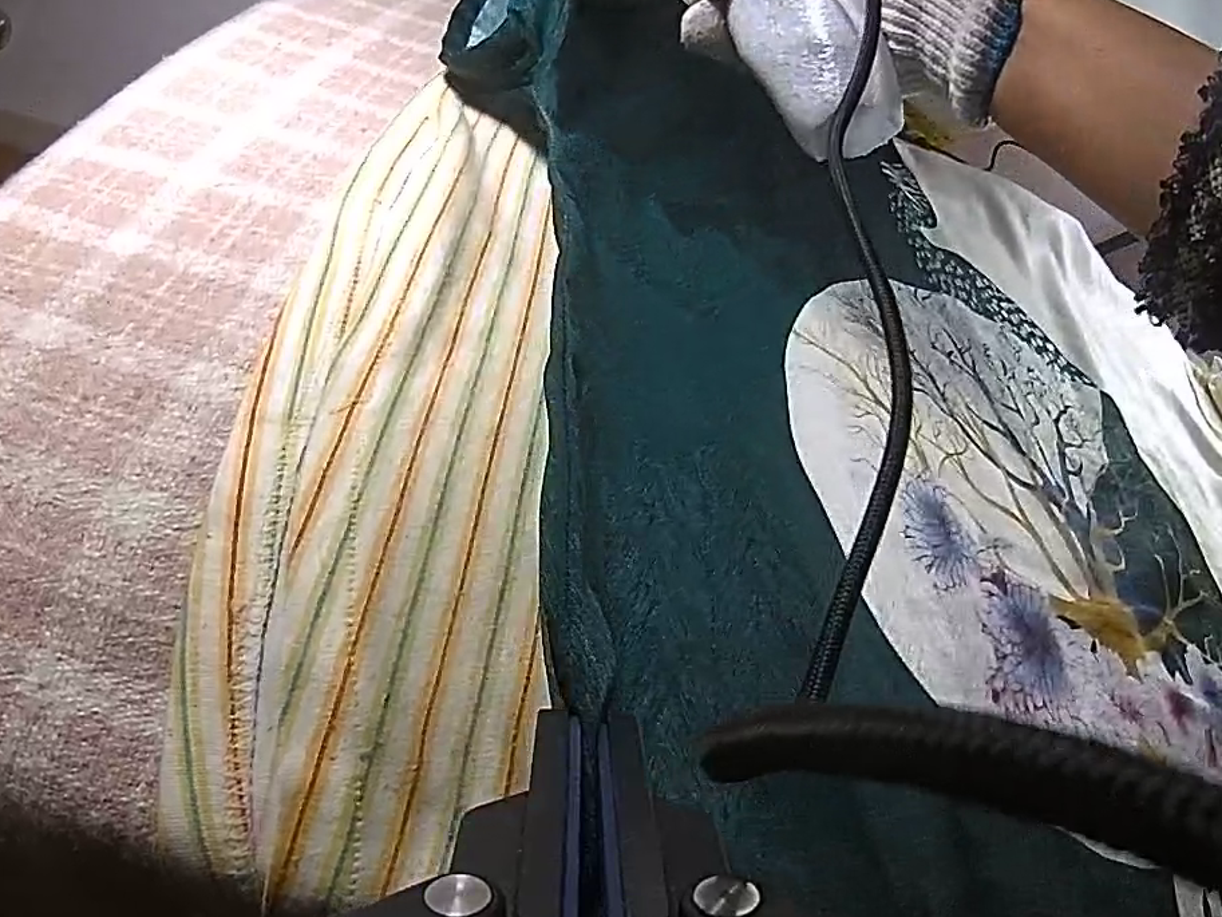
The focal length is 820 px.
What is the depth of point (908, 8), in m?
0.206
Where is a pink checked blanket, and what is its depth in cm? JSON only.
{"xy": [27, 394], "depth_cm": 16.3}
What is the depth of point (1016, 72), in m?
0.197
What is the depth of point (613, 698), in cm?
17.1
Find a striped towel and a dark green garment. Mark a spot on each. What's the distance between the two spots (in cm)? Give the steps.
Striped towel: pixel (362, 528), depth ≈ 17.4 cm
Dark green garment: pixel (669, 421), depth ≈ 23.1 cm
Gap in the image plane ≈ 7.9 cm
Depth gap = 23.1 - 17.4 = 5.7 cm
Total distance = √(gap in the image plane² + depth gap²) = √(7.9² + 5.7²) = 9.7 cm
